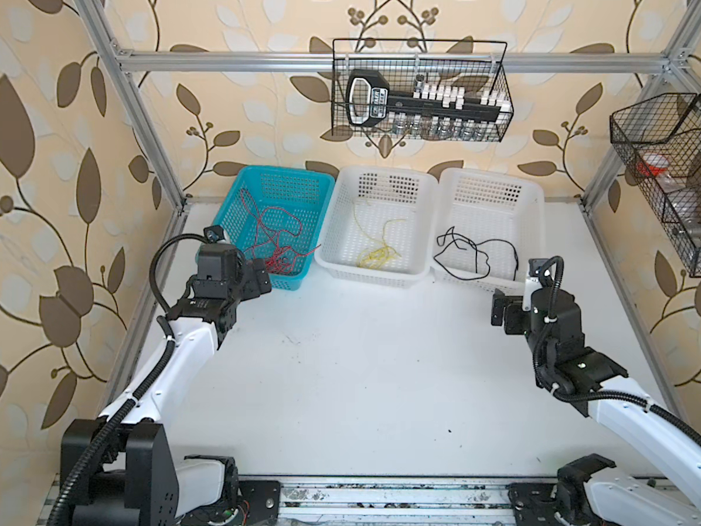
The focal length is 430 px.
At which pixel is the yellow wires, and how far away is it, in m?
(382, 255), 1.084 m
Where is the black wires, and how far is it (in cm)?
(477, 244), 110.3 cm
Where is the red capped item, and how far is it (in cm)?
(651, 165), 82.0 cm
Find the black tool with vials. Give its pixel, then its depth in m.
(434, 110), 0.838 m
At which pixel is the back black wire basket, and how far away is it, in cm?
(413, 88), 82.0 cm
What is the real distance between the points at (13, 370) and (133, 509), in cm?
43.6
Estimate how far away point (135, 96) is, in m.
1.001
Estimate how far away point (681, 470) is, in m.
0.466
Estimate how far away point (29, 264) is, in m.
0.720
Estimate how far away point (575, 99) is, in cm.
101.4
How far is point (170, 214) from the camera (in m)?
1.260
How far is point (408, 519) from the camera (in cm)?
74.2
